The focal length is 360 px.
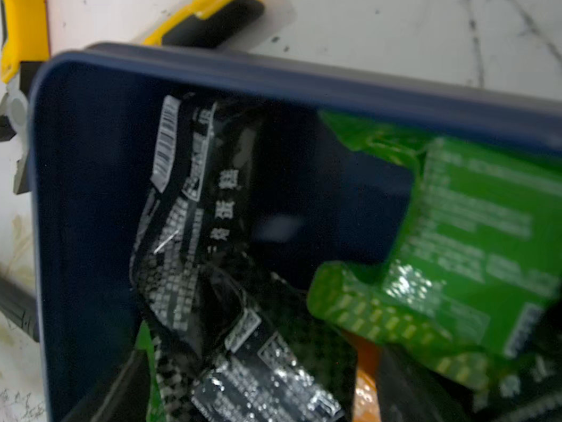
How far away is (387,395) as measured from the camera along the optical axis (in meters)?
0.095

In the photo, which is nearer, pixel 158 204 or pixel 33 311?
pixel 158 204

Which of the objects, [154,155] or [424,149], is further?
[154,155]

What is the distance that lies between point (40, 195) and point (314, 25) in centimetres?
8.7

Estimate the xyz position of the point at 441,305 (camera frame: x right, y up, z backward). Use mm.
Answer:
(37, -20, -90)

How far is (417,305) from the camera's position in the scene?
93 mm

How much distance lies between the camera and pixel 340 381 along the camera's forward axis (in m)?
0.094

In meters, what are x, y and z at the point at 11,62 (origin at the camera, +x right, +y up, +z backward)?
(-0.122, 0.063, -0.148)

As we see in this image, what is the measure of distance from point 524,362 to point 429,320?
1.9 centimetres

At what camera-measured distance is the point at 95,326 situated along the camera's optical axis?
0.123 m

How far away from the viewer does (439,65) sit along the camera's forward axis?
0.091 metres

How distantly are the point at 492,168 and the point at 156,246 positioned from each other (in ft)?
0.290

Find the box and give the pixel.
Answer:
[361,82]

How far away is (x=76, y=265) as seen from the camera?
0.351 ft

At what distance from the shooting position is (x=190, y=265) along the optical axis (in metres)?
0.103

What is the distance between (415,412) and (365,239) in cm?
4.4

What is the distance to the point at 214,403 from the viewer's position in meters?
0.104

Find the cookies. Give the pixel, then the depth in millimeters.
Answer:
(488,237), 80 millimeters
